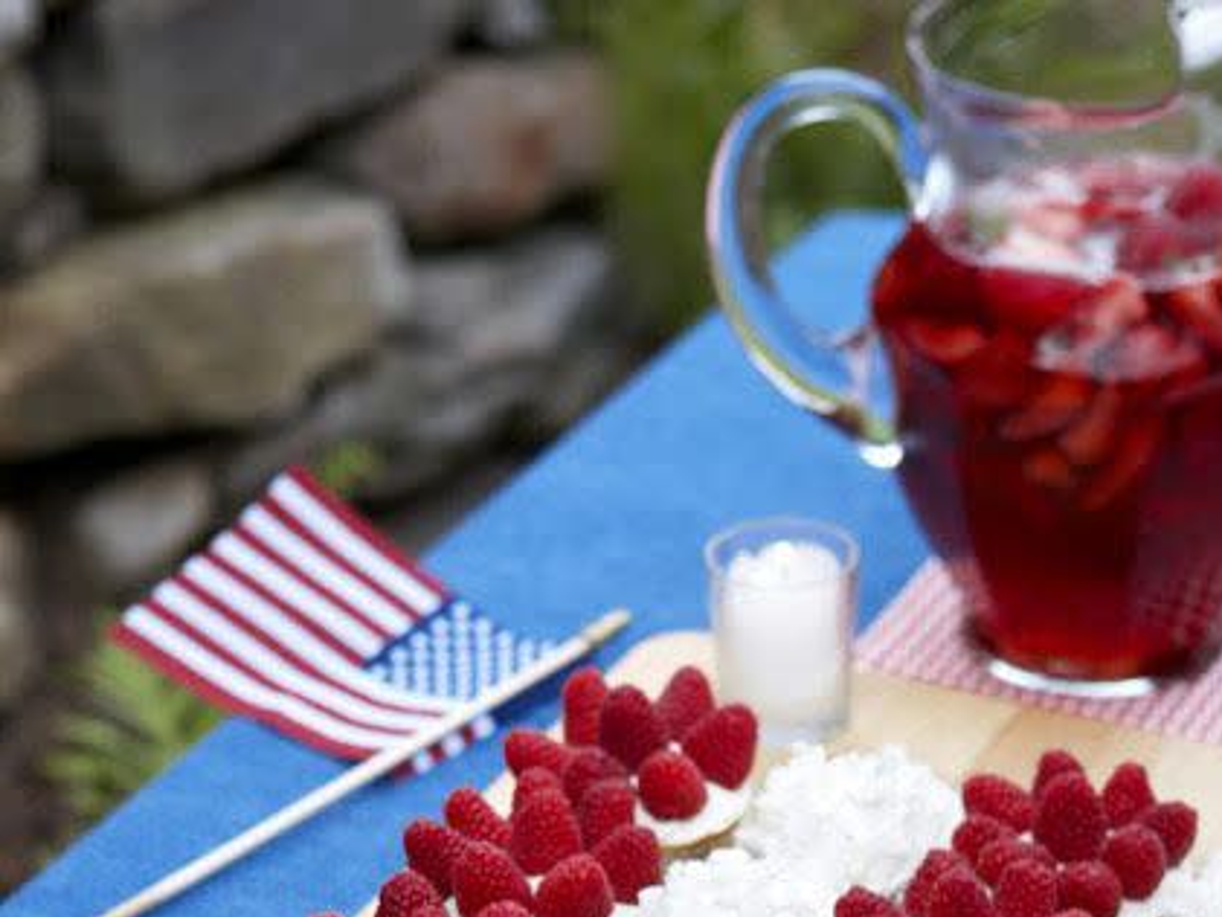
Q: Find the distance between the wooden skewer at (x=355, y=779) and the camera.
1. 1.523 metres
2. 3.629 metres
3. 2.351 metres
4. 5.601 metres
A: 1. 1.523 metres
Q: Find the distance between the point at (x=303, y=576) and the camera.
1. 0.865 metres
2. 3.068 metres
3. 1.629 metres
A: 3. 1.629 metres
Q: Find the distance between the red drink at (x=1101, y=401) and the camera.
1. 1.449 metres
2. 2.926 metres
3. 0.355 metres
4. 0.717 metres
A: 1. 1.449 metres
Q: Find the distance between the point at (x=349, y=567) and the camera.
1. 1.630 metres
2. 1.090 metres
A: 1. 1.630 metres
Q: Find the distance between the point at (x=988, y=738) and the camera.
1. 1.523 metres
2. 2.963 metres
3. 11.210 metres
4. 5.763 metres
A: 1. 1.523 metres
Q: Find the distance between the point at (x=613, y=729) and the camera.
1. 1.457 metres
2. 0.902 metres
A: 1. 1.457 metres
